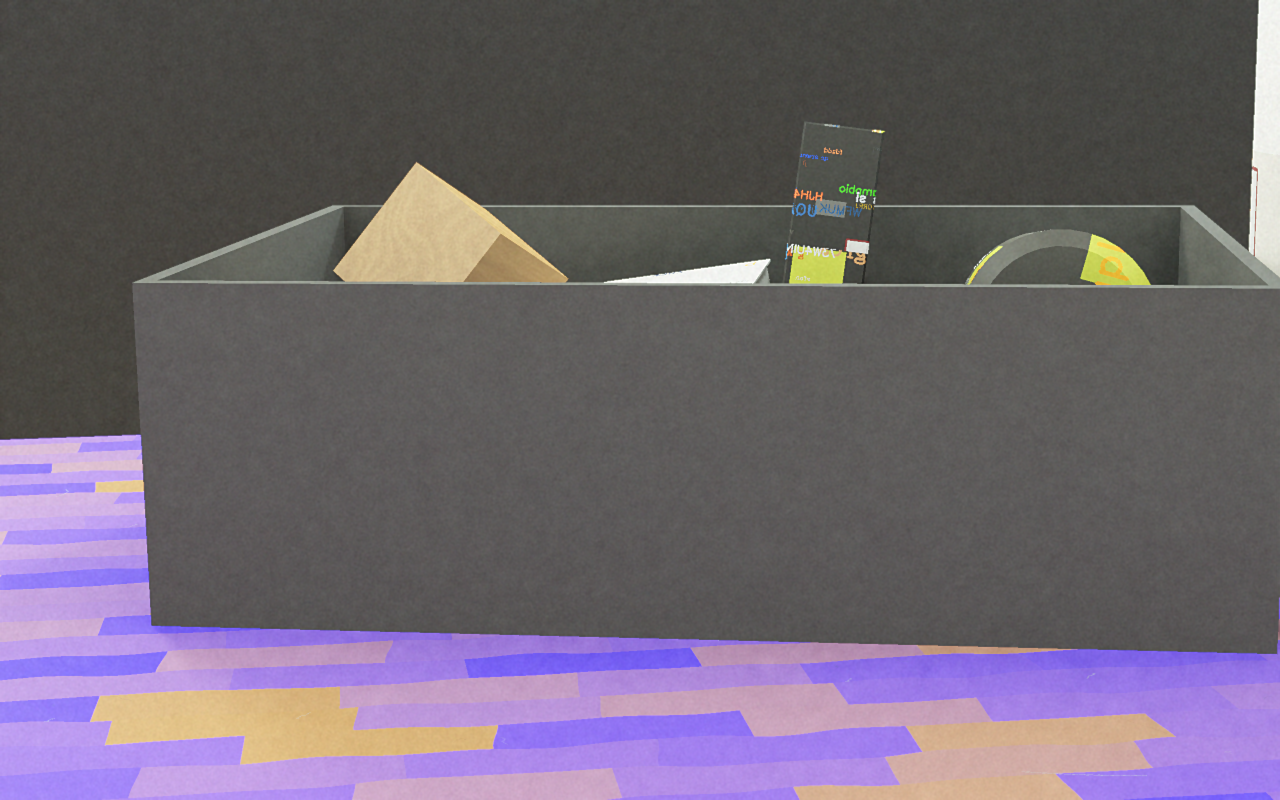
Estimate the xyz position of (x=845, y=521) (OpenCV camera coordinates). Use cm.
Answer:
(6.8, 4.0, 72.7)

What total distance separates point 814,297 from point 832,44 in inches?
29.81

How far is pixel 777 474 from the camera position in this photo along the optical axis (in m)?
0.727

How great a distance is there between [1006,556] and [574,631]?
14.7 cm

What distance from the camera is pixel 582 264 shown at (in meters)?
0.980

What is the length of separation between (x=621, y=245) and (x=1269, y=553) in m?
0.359

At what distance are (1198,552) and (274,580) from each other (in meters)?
0.309

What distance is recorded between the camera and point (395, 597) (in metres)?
0.752

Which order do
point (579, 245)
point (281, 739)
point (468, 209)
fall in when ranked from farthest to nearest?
point (579, 245) > point (468, 209) > point (281, 739)

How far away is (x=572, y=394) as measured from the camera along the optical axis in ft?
2.397

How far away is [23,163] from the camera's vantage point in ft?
4.571

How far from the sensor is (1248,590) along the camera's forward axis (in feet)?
2.345

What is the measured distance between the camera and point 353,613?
29.72 inches

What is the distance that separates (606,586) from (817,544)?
0.073m

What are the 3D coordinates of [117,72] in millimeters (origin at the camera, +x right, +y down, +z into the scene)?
(-329, -207, 1390)

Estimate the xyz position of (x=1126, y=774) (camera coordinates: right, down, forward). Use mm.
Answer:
(135, 104, 611)

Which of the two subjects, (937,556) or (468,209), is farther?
(468,209)

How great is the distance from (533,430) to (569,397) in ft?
0.055

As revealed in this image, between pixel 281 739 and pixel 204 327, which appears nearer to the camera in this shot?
pixel 281 739

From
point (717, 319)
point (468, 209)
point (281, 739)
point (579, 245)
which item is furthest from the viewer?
point (579, 245)

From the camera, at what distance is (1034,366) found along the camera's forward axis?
71.0 cm

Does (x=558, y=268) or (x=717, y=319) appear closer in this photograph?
(x=717, y=319)

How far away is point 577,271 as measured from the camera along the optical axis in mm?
981
